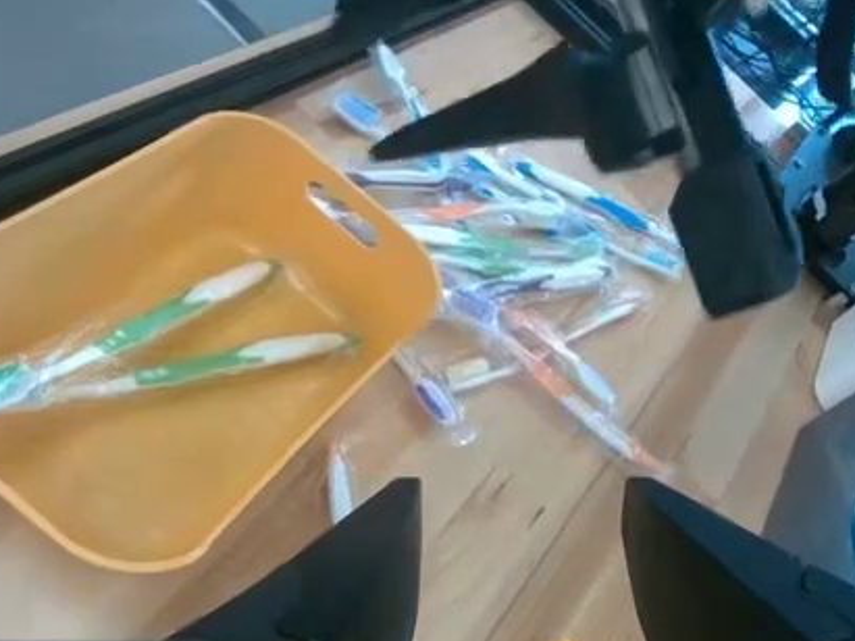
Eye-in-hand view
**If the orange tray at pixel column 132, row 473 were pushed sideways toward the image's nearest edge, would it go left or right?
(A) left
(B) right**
(A) left

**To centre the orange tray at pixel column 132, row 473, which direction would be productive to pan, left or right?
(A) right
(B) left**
(B) left

